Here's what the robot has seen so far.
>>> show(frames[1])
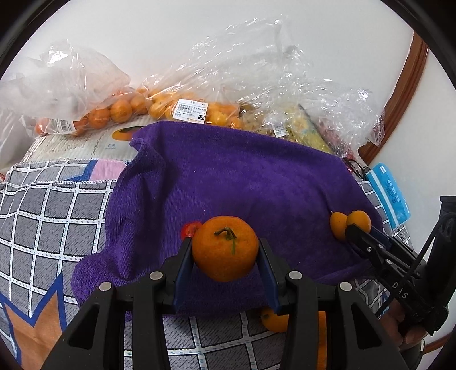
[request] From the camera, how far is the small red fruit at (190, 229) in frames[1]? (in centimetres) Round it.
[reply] 14 cm
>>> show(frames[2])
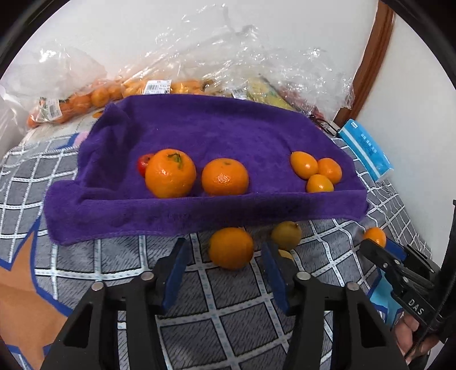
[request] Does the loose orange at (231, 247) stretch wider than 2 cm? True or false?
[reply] True
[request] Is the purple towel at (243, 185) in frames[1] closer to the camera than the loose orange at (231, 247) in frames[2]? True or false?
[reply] False
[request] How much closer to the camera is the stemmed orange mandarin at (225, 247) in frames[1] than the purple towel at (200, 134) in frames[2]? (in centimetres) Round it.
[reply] 13 cm
